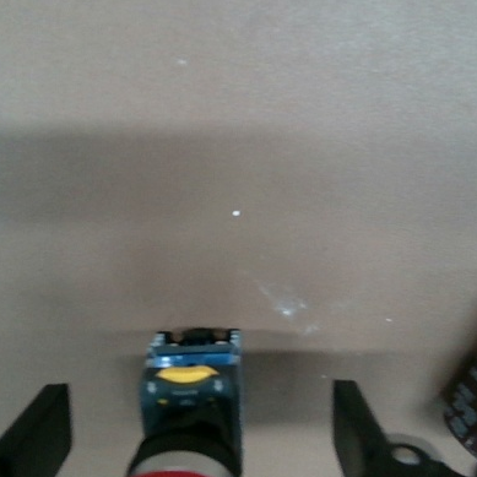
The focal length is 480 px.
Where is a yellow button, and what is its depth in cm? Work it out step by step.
Position in the image: (182, 375)
Edges: (157, 376), (217, 373)
Span in the image = sqrt((217 - 157)**2 + (376 - 373)**2) = 60 px
Actual span ~ 1.7 cm
Distance = focal length * actual span / span in the image = 480 * 1.7 / 60 = 13.6 cm
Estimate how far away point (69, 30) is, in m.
0.144
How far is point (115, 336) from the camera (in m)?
0.167
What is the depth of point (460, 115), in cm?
15.0
